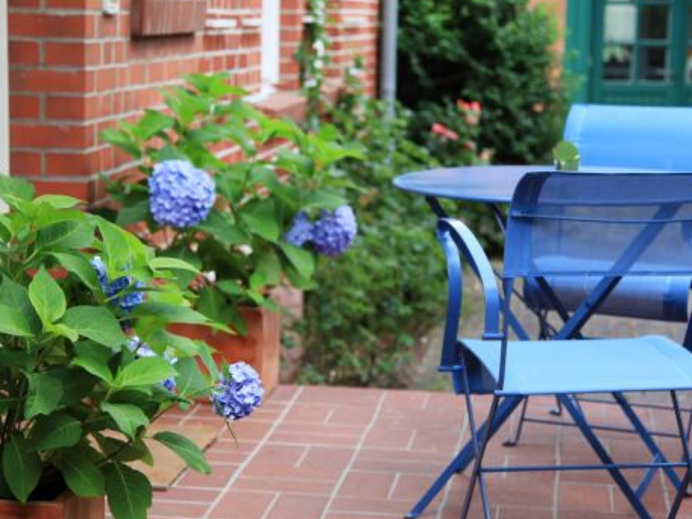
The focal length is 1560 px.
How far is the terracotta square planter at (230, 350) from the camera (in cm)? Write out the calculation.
Edges: (172, 325), (277, 385)
Real span ≈ 41.0 cm
Apparent span = √((277 - 172)² + (385 - 325)²) = 121 px
Distance = focal length · real span / apparent span = 1560 · 41.0 / 121 = 528.6 cm
